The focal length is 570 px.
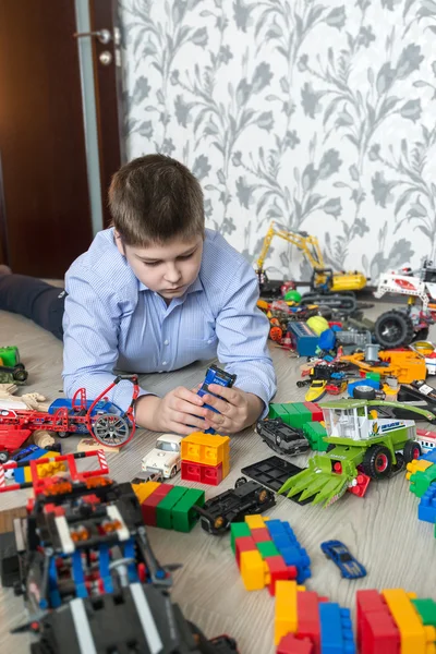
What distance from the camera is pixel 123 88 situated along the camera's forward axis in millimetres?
2801

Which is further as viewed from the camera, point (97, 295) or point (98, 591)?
point (97, 295)

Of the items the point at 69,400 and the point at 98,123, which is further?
the point at 98,123

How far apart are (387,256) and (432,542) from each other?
1890mm

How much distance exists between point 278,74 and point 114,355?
5.88 ft

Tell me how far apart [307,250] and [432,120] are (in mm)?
724

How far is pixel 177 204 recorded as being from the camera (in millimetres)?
1056

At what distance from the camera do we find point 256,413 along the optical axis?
1173 millimetres

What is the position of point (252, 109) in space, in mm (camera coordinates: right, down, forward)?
(157, -994, 2588)

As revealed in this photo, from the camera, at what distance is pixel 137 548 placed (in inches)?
23.7

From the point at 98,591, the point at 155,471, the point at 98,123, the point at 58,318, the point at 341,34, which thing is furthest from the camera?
the point at 98,123

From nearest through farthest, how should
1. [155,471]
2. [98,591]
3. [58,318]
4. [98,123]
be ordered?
[98,591] → [155,471] → [58,318] → [98,123]

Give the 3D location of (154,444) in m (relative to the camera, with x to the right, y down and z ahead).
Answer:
(-0.13, 0.24, 1.15)

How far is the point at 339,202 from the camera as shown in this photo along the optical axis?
2568mm

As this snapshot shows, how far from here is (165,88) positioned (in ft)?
8.93

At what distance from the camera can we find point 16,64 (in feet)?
9.34

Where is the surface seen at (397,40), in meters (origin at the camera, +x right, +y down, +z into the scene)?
(0.73, -1.16, 2.30)

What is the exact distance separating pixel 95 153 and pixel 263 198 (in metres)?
0.91

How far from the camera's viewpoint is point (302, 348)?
173 cm

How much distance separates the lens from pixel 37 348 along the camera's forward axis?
6.04 feet

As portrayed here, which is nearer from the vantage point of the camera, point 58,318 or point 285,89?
point 58,318

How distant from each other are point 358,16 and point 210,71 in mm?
678

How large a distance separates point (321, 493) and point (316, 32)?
2.14 meters
